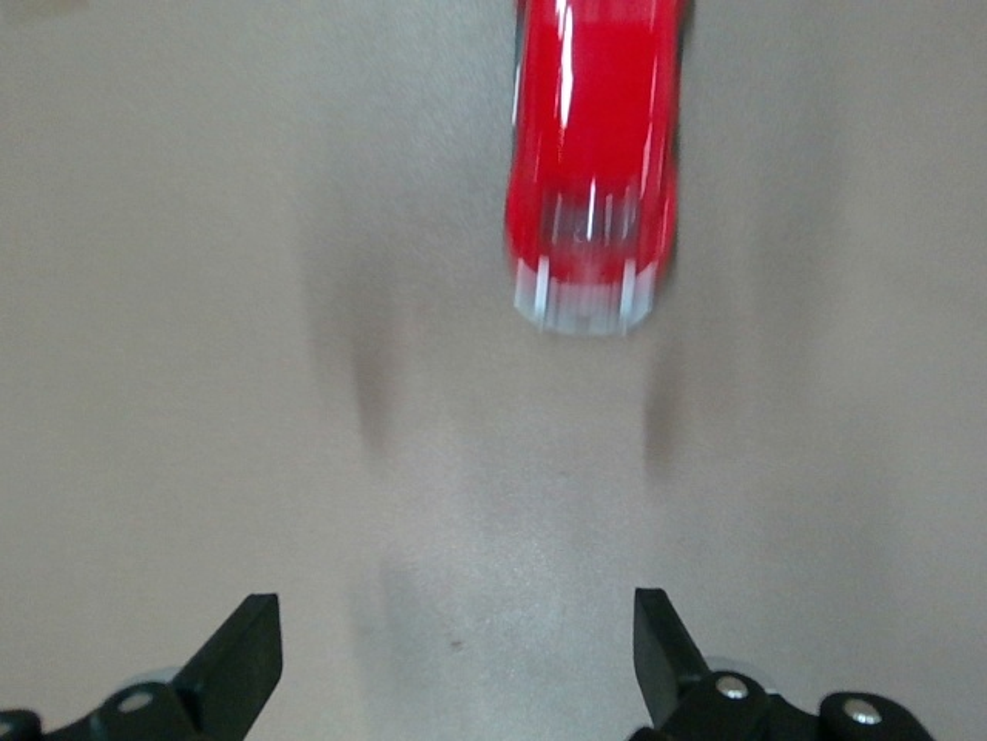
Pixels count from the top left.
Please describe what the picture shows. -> Seen from above, a glossy red toy car is partly out of frame at the top of a beige-grey surface, with two black gripper fingers at the bottom.
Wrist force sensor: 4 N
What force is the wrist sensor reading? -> 4 N
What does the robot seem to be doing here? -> Possibly reaching for an object to grasp
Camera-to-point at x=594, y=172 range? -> 141 mm
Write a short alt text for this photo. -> A shiny red toy car sits on a plain greyish surface in front of an open black gripper.
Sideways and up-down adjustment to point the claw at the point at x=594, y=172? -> right: 33 mm, then up: 112 mm
